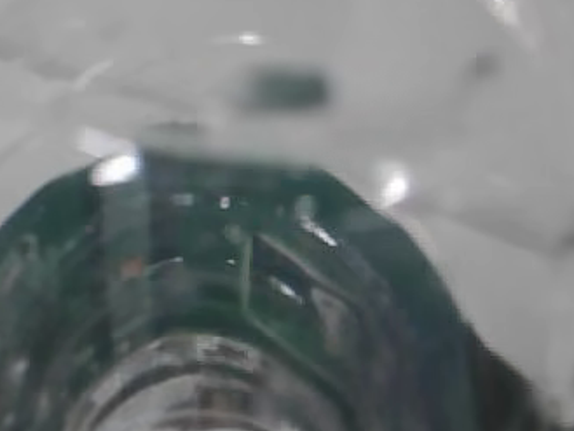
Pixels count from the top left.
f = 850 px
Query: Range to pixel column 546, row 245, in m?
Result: about 0.54 m
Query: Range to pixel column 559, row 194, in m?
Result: about 0.53 m
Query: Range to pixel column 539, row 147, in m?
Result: about 0.52 m
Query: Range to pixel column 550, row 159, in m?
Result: about 0.52 m
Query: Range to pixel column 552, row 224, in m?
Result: about 0.54 m
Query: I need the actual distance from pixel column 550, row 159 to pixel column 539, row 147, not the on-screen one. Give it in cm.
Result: about 1 cm
